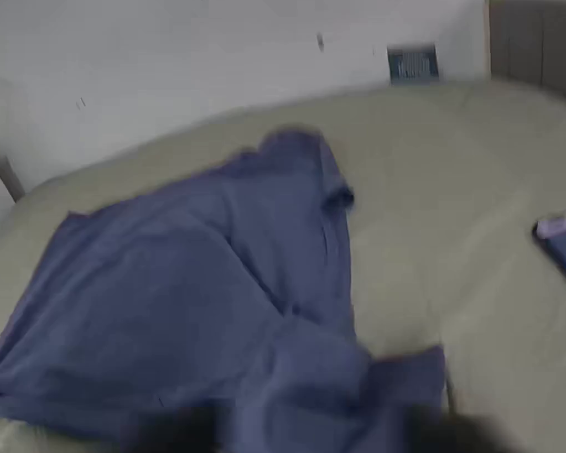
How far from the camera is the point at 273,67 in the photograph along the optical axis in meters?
1.037

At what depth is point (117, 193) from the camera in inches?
26.66

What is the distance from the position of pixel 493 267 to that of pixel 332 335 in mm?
170

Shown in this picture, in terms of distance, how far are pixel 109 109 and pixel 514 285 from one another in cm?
137.1

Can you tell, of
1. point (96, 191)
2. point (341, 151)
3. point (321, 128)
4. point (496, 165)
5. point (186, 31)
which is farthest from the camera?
point (186, 31)

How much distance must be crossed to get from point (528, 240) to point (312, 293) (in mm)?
236

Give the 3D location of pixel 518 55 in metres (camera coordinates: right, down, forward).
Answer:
(0.624, -0.505, 0.628)

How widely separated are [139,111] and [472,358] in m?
1.290

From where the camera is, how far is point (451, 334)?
21.6cm

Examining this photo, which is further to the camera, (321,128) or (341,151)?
(321,128)

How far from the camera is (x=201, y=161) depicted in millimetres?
669

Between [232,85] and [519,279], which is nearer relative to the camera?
[519,279]

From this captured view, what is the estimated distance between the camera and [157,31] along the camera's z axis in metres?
0.951

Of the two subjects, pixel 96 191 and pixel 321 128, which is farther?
pixel 96 191

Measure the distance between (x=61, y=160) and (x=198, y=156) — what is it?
3.247 feet

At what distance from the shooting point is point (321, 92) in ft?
3.331

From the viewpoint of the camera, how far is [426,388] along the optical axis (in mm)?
169

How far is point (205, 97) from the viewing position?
109.7cm

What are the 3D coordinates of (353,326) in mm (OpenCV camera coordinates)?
(59, 83, 250)

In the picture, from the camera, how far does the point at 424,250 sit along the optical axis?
0.294m

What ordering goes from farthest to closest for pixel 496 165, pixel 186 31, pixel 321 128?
pixel 186 31, pixel 321 128, pixel 496 165

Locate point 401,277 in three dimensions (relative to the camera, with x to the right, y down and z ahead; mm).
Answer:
(111, 46, 277)

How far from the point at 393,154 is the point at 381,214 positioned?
16.5cm
